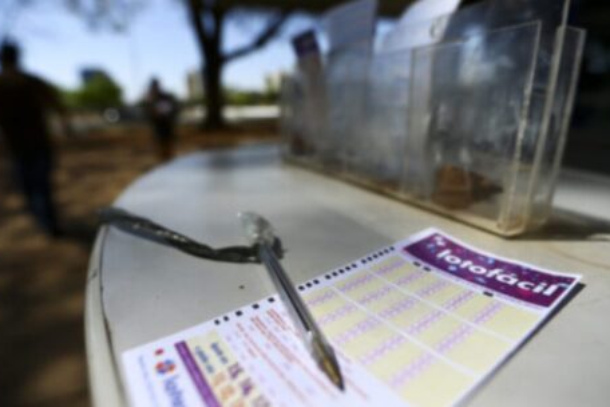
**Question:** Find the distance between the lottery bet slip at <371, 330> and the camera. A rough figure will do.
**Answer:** 19 cm

